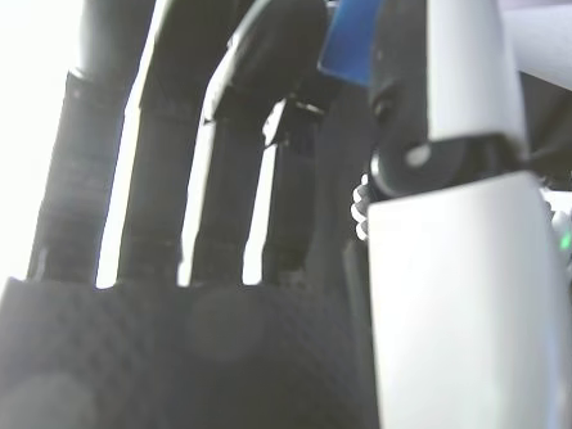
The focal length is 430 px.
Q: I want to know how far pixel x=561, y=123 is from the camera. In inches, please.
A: approximately 30.5 inches
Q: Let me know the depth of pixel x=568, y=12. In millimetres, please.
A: approximately 350 millimetres
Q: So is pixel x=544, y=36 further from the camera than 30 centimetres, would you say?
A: yes
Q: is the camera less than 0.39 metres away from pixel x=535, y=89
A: no
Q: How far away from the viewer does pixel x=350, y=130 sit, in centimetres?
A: approximately 80.3 centimetres
